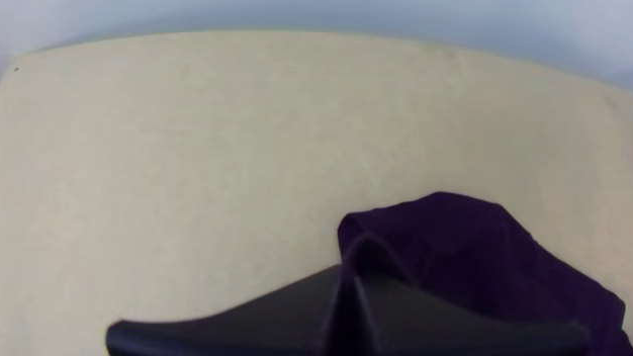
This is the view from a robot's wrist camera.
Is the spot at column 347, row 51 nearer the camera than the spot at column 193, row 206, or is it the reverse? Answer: The spot at column 193, row 206
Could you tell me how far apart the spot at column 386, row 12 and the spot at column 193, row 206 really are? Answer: 313 millimeters
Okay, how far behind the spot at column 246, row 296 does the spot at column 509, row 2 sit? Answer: 117 millimeters
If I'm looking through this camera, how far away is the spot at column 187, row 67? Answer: 342 millimeters
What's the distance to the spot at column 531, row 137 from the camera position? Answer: 340 millimeters
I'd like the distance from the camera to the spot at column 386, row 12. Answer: 388 millimeters
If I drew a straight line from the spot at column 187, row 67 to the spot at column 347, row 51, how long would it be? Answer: 175 millimeters
